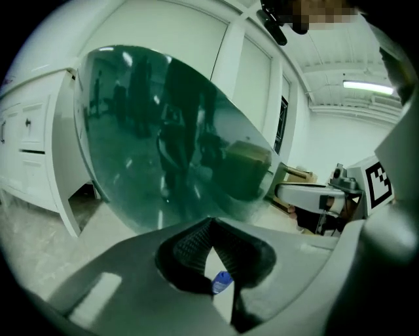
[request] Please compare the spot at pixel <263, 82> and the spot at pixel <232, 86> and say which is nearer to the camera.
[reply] the spot at pixel <232, 86>
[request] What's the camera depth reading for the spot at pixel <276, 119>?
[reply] around 119.1 cm
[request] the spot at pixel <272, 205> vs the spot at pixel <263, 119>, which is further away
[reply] the spot at pixel <263, 119>
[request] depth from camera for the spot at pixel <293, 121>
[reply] around 154.0 cm
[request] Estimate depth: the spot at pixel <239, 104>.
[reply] around 106.1 cm
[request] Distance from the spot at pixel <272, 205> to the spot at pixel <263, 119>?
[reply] around 123.7 cm
